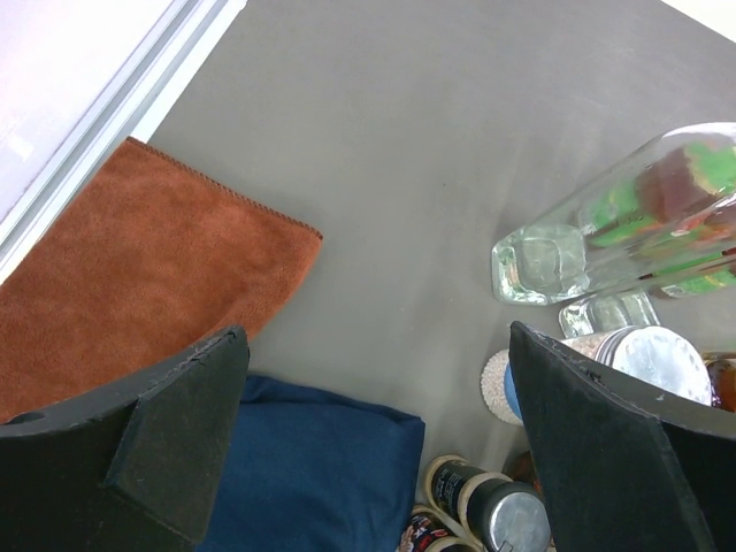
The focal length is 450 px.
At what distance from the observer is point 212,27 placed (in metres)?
0.386

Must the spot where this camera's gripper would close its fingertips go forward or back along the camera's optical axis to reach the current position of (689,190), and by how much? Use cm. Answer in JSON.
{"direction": "forward", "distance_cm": 5.3}

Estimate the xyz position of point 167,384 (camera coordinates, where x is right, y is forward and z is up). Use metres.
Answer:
(-0.044, 0.095, -0.023)

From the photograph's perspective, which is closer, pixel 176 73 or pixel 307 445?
pixel 307 445

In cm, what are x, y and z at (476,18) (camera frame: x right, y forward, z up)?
(10.1, 43.8, 25.3)

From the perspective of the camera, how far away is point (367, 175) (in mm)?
376

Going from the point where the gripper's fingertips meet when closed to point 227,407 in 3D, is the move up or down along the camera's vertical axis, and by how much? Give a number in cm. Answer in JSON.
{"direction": "down", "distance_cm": 1.8}

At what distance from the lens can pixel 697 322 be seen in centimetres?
40.6

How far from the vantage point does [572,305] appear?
1.223 ft

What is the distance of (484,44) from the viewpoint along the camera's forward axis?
432 mm

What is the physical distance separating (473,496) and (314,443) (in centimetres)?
10.4

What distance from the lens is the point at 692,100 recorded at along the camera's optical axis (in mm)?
469

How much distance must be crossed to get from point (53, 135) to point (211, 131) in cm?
12.4

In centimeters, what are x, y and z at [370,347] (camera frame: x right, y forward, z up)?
(-0.2, 34.3, -5.4)

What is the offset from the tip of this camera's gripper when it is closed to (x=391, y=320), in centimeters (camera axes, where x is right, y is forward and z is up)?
(1.3, 20.2, -1.5)

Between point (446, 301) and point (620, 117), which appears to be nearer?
point (446, 301)

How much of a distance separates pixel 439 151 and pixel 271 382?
24.0 centimetres

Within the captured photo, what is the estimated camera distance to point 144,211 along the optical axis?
0.318 meters

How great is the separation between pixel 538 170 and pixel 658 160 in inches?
8.00

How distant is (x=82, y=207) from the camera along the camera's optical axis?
1.033 ft

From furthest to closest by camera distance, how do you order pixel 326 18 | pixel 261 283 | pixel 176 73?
pixel 326 18 > pixel 176 73 > pixel 261 283

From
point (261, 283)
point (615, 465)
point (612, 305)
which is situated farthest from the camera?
point (612, 305)

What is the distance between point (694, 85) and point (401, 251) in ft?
1.259

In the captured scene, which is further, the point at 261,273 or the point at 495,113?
the point at 495,113

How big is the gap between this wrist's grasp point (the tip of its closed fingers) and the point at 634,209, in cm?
16.4

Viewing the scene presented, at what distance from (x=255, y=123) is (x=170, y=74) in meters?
0.084

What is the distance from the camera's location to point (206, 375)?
11.5 cm
